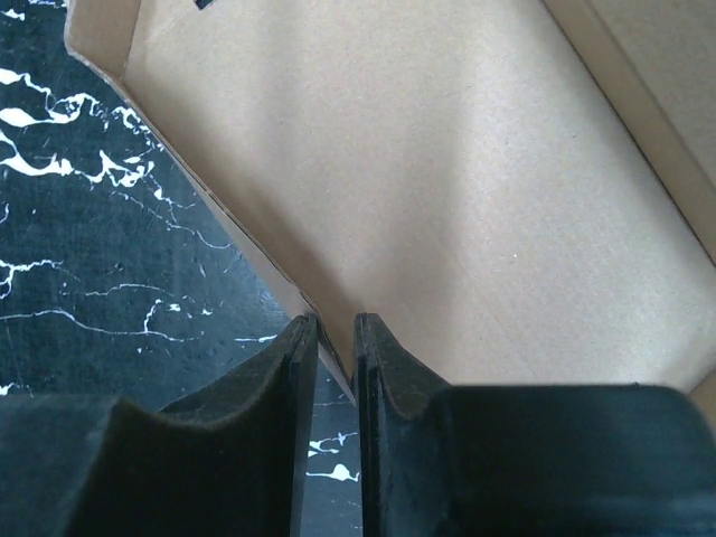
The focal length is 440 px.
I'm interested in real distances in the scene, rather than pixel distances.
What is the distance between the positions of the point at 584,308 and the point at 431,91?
9.1cm

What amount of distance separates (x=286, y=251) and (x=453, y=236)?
6.0 cm

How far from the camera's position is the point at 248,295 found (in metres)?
0.168

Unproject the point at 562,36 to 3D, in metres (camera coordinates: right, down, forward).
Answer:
(0.064, -0.074, 0.137)

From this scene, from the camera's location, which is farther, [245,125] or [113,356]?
[113,356]

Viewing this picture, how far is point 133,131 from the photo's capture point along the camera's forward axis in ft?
0.537

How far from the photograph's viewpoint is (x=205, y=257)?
168 millimetres

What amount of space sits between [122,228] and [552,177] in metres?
0.160

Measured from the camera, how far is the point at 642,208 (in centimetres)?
14.6

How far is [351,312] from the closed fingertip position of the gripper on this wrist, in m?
0.014

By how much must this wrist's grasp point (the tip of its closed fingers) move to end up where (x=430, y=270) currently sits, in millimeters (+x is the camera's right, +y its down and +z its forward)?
(33, -18, 6)

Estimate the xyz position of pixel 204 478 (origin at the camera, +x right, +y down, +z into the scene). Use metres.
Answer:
(-0.019, 0.025, 0.053)

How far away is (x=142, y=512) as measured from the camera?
0.039 m

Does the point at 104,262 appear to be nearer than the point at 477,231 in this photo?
No

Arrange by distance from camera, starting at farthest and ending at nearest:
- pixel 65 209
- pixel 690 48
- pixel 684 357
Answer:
pixel 65 209 → pixel 684 357 → pixel 690 48

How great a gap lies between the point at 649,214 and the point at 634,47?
52mm

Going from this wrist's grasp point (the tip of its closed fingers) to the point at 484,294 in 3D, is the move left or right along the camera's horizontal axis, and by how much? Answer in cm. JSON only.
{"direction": "right", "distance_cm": 5.3}

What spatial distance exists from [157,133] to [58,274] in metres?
0.075

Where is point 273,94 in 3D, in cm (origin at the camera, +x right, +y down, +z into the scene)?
(-3.0, -6.2, 15.3)

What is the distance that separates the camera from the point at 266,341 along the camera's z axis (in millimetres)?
170

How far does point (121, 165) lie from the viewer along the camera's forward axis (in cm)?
16.7

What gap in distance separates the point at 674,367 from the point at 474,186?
9.4 cm

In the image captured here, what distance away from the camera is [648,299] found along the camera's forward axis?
0.492 ft

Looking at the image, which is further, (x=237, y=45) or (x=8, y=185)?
(x=8, y=185)

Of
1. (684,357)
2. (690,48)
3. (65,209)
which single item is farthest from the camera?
(65,209)

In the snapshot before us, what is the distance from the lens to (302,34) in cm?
14.8

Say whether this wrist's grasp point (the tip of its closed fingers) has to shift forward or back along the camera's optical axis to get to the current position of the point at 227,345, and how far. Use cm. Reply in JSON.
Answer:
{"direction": "forward", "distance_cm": 2.4}
